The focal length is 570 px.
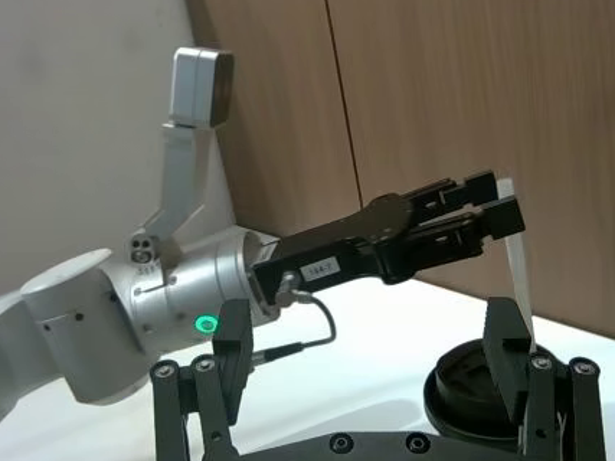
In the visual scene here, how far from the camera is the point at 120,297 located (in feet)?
1.138

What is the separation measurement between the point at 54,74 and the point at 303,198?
1.385 feet

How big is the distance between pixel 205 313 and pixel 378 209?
0.389 feet

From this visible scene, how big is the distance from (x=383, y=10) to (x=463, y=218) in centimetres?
38.0

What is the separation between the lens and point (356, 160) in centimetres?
72.3

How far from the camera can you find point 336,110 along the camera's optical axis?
0.720 meters

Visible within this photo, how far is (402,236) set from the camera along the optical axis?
0.298 m

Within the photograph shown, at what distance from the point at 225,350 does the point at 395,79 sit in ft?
1.671

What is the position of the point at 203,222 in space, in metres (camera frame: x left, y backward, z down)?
(0.189, -1.048, -0.016)

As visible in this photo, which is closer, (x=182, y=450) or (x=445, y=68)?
(x=182, y=450)

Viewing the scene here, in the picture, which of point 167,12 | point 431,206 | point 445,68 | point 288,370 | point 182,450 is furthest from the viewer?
point 167,12

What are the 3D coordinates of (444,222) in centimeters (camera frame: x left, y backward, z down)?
(-7.2, -29.6, -0.4)

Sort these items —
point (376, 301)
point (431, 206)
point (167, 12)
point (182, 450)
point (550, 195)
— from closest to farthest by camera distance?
1. point (182, 450)
2. point (431, 206)
3. point (550, 195)
4. point (376, 301)
5. point (167, 12)

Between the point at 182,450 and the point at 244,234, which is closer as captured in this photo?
the point at 182,450

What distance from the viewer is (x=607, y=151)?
450 millimetres

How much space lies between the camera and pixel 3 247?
88.0cm

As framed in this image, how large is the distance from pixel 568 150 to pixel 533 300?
16.9 centimetres

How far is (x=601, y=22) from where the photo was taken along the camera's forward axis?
16.33 inches

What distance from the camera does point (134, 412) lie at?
23.45 inches

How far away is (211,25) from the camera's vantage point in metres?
0.895

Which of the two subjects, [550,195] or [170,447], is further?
[550,195]

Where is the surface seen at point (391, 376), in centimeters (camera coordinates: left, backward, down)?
(-7.8, -53.6, 13.6)

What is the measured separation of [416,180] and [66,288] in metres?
0.417
